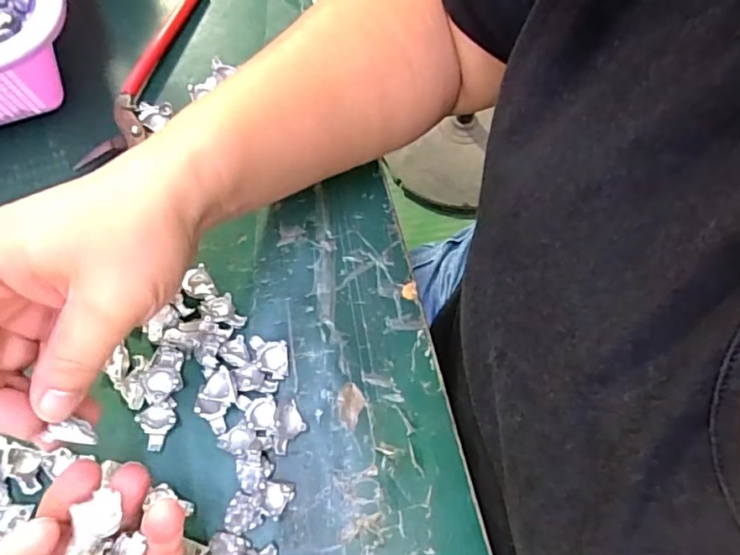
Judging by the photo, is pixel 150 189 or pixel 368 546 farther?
pixel 368 546

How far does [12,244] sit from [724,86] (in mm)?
227

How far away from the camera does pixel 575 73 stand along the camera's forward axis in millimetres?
212

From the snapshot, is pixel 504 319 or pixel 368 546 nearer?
pixel 504 319

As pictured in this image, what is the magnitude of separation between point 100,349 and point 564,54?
206 millimetres

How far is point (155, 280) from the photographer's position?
20.0 cm

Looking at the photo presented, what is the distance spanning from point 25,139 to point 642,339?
1.078 ft

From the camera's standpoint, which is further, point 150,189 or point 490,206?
point 490,206

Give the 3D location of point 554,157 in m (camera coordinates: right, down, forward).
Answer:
(0.071, -0.046, 0.214)

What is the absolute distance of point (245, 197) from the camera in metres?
0.246

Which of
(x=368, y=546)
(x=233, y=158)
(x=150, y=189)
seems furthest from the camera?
(x=368, y=546)

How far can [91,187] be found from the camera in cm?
20.1

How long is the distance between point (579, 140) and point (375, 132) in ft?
0.359

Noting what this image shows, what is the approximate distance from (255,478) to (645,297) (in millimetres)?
181

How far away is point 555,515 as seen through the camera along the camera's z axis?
0.642 ft

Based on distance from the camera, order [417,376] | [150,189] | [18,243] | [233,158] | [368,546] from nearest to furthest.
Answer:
[18,243] < [150,189] < [233,158] < [368,546] < [417,376]

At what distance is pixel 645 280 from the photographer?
17.8 centimetres

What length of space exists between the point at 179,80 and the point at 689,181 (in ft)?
0.924

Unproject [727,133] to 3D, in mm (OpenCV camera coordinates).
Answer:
(105, -42, 166)

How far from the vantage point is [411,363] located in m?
0.285

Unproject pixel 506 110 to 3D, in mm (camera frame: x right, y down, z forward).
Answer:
(60, -73, 246)

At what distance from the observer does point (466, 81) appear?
0.309m

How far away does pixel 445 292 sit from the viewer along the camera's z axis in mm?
445
